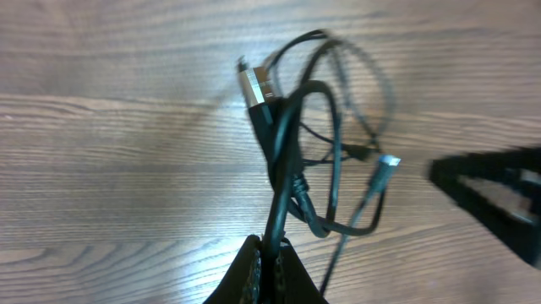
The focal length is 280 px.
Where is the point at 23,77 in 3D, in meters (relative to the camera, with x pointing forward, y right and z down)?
(0.265, -0.242, -0.073)

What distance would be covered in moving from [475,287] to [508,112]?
280 millimetres

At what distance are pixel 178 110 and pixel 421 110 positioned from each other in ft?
1.024

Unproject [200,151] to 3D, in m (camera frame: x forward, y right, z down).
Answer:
(0.313, -0.080, -0.001)

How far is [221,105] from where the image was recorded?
12.23 inches

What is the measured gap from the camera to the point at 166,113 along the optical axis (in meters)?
0.299

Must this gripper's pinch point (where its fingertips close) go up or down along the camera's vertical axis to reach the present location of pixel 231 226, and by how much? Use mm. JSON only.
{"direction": "down", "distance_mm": 57}

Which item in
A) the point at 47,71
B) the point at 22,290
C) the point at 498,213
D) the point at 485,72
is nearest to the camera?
the point at 498,213

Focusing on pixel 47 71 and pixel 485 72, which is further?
pixel 485 72

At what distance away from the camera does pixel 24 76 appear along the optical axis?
265mm

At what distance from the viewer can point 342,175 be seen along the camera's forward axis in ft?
1.172

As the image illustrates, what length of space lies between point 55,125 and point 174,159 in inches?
4.75

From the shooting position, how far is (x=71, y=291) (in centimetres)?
30.3

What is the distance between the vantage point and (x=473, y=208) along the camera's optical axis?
0.558 feet

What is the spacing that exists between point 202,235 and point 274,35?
0.248 m

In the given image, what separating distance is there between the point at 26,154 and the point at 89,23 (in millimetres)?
147

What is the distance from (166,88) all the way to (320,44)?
0.185m

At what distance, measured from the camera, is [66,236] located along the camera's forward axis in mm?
294

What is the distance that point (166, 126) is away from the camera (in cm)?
30.1

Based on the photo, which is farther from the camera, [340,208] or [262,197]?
[340,208]

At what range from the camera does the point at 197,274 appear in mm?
333

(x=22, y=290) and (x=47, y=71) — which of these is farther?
(x=22, y=290)

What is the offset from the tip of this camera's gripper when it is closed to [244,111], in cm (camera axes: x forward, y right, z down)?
(22.2, -3.0, -8.1)

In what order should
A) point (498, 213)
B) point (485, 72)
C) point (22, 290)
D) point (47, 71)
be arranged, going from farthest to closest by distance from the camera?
1. point (485, 72)
2. point (22, 290)
3. point (47, 71)
4. point (498, 213)

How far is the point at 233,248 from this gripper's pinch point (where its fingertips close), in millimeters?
262

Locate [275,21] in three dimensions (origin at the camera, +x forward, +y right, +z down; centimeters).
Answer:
(31.1, 0.5, -14.9)

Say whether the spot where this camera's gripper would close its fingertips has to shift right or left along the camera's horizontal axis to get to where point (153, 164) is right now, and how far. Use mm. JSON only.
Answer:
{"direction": "left", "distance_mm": 130}
